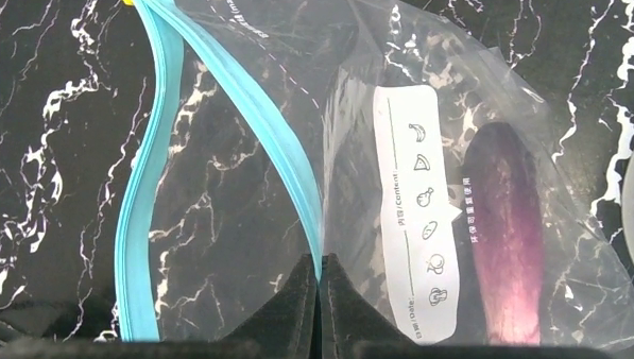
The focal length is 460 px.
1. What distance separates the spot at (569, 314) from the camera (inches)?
11.7
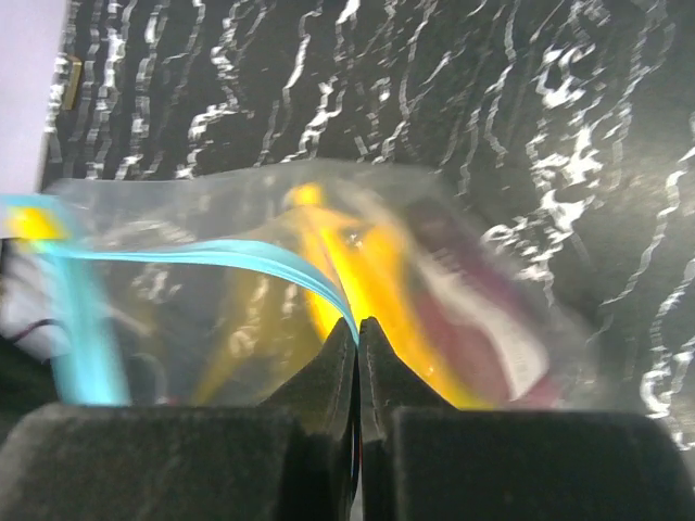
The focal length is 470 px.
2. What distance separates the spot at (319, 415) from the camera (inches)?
3.0
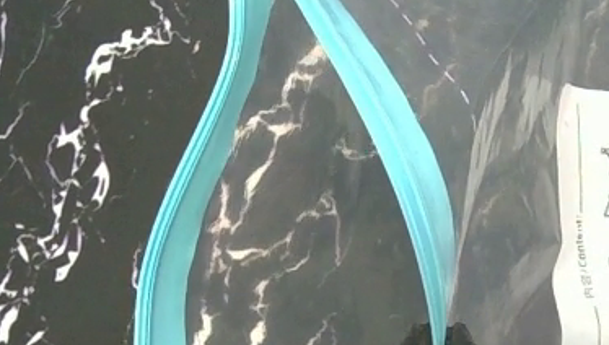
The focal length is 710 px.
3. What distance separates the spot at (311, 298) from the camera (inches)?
15.3
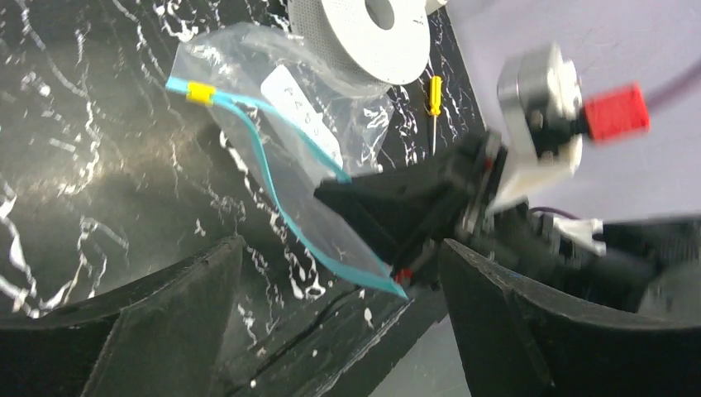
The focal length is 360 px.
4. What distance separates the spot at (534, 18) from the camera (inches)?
25.2
